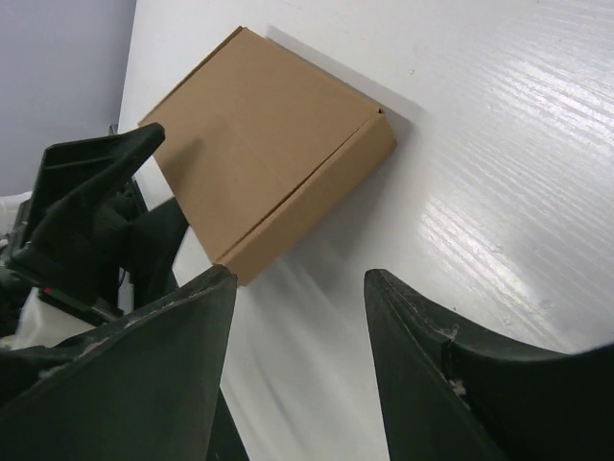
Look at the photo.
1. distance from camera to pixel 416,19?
~0.222 m
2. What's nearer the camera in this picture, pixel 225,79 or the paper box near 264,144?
The paper box near 264,144
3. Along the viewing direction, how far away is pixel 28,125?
~0.796 m
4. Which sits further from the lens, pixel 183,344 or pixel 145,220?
Pixel 145,220
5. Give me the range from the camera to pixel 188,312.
~0.095 m
